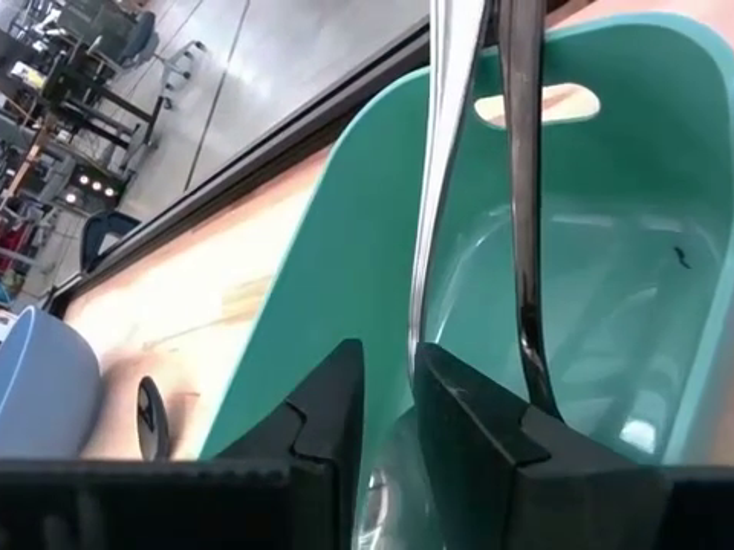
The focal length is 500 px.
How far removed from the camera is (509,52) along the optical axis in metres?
0.11

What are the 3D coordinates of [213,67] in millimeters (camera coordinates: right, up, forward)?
(-1267, 1702, 4025)

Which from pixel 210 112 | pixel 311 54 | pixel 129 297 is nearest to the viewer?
pixel 129 297

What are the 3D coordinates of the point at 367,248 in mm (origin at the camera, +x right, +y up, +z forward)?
(0, 8, 156)

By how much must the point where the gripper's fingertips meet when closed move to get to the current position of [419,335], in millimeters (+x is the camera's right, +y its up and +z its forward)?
(8, 3, 21)

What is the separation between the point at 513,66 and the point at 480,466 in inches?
3.19

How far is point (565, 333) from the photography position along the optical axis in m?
0.14

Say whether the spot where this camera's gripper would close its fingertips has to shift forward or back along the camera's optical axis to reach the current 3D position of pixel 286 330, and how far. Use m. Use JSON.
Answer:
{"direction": "forward", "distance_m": 0.036}

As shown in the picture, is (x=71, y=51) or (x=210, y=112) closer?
(x=210, y=112)

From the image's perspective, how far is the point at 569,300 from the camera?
0.14 metres

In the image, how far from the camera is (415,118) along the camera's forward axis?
0.14 m

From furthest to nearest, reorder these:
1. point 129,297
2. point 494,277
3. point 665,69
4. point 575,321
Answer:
point 129,297 → point 494,277 → point 575,321 → point 665,69

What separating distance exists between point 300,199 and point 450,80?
178 mm

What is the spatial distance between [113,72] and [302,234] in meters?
5.20

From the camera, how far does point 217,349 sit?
285 mm

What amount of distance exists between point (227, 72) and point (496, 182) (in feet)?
13.11

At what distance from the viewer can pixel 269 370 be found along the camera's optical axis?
14.3 centimetres

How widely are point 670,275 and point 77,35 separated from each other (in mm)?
5141

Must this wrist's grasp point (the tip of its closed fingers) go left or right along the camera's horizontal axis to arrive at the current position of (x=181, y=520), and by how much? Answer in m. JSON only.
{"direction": "left", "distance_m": 0.018}

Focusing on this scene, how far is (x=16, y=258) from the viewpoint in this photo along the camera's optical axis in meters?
4.41

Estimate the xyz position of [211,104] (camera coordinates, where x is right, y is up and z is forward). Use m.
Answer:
(-1.162, 1.272, 3.658)

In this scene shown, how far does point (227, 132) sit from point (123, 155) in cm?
193.4

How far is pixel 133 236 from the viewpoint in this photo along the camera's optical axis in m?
0.46

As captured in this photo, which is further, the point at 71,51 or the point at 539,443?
the point at 71,51

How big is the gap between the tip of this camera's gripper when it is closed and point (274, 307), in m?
0.05

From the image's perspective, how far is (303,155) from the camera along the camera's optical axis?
0.976 ft
